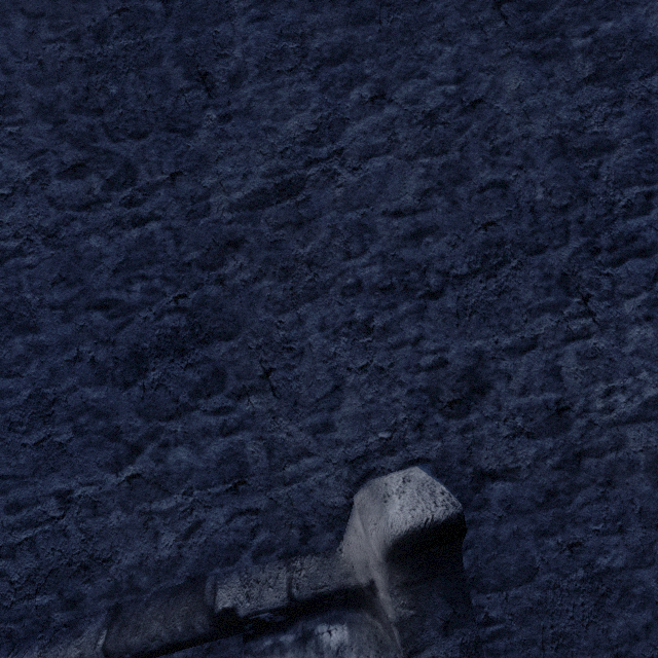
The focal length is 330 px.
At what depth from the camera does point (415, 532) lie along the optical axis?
143cm

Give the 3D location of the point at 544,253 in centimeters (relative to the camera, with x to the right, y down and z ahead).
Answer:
(127, -45, 194)

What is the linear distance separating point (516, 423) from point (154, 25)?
332cm

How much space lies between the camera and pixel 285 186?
2012 mm

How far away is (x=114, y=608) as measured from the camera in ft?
5.97

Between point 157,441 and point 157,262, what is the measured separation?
1.06 m

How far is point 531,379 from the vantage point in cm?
189

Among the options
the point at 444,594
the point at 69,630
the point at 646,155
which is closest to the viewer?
the point at 444,594

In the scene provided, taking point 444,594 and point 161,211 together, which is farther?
point 161,211

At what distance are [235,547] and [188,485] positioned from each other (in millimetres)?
443

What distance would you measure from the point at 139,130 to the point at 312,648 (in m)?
3.10

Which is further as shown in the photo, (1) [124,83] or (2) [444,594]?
(1) [124,83]

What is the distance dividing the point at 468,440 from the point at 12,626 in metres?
2.69

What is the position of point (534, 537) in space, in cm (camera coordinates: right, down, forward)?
(115, 117, 185)

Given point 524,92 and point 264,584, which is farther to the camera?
point 524,92

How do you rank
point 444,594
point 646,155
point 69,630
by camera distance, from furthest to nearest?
point 646,155 > point 69,630 > point 444,594

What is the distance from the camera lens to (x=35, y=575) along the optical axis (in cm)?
181

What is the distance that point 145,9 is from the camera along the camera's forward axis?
2.12 meters

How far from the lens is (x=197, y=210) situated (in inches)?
79.4

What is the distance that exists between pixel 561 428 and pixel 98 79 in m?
3.51

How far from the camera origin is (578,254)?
193 centimetres

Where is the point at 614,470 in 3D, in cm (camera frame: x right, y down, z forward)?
(161, 80, 186)

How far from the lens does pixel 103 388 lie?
192 cm
